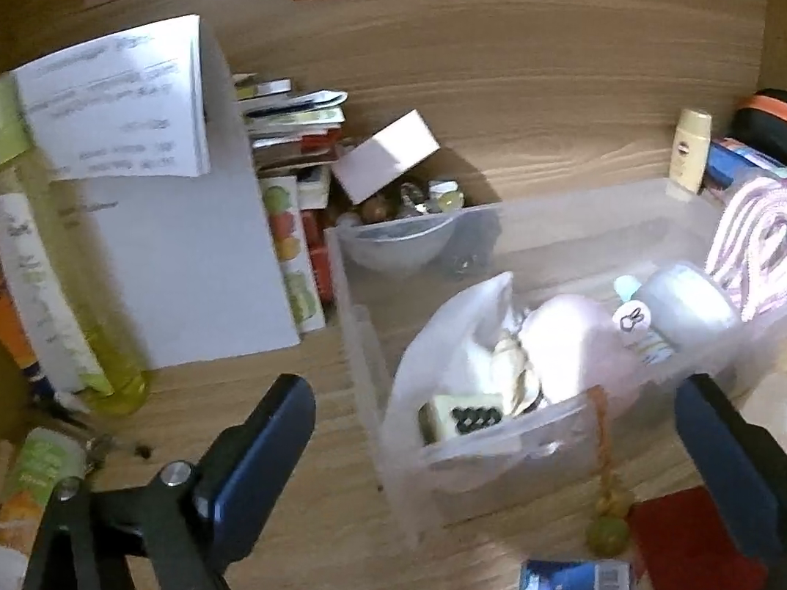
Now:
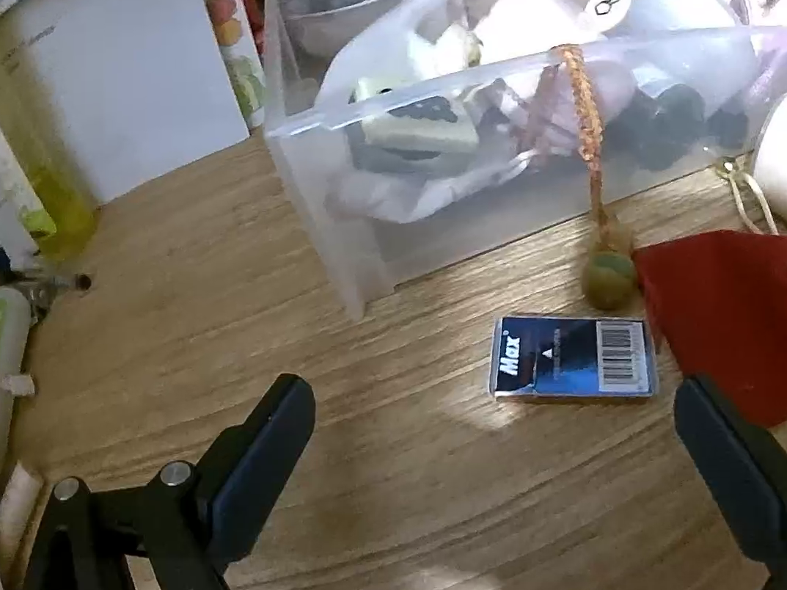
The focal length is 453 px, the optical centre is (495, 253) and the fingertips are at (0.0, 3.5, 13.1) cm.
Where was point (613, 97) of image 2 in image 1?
[625, 400]
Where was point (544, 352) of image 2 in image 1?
[556, 587]
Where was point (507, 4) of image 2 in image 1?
[550, 322]
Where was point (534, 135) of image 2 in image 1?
[562, 433]
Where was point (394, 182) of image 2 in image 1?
[456, 472]
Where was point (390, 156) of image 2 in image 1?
[459, 464]
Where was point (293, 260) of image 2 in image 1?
[355, 488]
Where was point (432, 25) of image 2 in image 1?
[486, 327]
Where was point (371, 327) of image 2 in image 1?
[424, 555]
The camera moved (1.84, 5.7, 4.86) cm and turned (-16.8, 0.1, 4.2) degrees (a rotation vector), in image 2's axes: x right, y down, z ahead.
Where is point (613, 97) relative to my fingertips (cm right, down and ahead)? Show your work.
In image 1: (625, 400)
Lens distortion: too large to triangulate
Estimated depth ≈ 13.7 cm
Right of the camera ≈ 3.8 cm
Down from the camera ≈ -5.0 cm
Offset = (right, down, depth) − fingertips = (3.8, -5.0, 13.7) − (0.0, 3.5, 13.1) = (3.8, -8.5, 0.6) cm
Is that point where the fingertips would close? no
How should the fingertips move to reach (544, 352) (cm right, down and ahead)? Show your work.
In image 1: (556, 587)
Lens distortion: too large to triangulate
Estimated depth ≈ 13.2 cm
Right of the camera = (x − centre x) × depth ÷ focal length = (544 − 495) × 13.2 ÷ 453 = 1.4 cm
Down from the camera = (y − centre y) × depth ÷ focal length = (352 − 253) × 13.2 ÷ 453 = 2.9 cm
Offset = (right, down, depth) − fingertips = (1.4, 2.9, 13.2) − (0.0, 3.5, 13.1) = (1.4, -0.6, 0.1) cm
Is that point where the fingertips would close? yes
